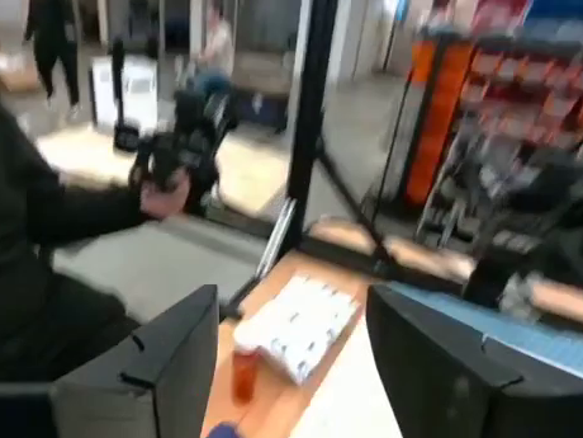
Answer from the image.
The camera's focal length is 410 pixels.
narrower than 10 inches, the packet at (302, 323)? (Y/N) Y
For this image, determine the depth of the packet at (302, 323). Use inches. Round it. 23 inches
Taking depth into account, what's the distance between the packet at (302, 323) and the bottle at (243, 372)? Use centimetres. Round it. 12 centimetres
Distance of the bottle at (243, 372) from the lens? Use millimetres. 506 millimetres
